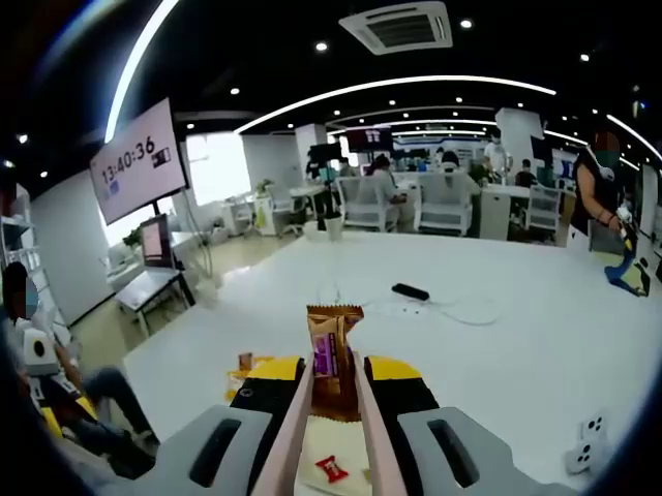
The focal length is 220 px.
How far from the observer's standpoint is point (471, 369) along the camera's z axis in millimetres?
326

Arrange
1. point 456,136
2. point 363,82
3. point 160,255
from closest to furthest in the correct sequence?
point 160,255 → point 363,82 → point 456,136

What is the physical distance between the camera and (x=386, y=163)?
82.51 inches

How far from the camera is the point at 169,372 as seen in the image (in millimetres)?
385

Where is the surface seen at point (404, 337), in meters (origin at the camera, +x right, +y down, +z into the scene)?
(0.157, 0.182, 0.452)

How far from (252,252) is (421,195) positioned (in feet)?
8.839

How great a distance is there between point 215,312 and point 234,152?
5.332 meters

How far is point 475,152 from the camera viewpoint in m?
4.683

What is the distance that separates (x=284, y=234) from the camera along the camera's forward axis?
405.0 centimetres

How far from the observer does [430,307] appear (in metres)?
0.529

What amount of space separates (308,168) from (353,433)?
14.694ft

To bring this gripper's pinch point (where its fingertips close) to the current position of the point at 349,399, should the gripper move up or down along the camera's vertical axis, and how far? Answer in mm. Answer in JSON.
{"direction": "down", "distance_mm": 27}

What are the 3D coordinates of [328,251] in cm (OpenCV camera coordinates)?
(-2.9, -2.2, 98.6)

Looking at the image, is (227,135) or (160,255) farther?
(227,135)

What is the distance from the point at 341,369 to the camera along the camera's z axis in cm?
11.2

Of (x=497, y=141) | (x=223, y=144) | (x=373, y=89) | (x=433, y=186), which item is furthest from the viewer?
(x=223, y=144)

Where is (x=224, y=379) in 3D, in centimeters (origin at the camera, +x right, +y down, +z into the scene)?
(-24.3, 27.3, 38.4)

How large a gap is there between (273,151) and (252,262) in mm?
4064

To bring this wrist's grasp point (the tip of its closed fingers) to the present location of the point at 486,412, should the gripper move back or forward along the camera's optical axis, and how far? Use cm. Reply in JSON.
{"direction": "forward", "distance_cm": 10.3}

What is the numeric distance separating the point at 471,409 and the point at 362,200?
2054mm

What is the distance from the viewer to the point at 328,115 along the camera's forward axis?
512.8 cm

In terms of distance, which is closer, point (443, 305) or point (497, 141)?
point (443, 305)

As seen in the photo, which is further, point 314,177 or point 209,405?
point 314,177

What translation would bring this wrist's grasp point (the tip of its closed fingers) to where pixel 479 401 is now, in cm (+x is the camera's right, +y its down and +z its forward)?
(24.1, 19.8, 12.9)

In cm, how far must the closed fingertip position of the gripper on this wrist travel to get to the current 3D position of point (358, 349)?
34.9

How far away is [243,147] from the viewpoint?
4.801 metres

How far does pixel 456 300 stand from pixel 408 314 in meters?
0.153
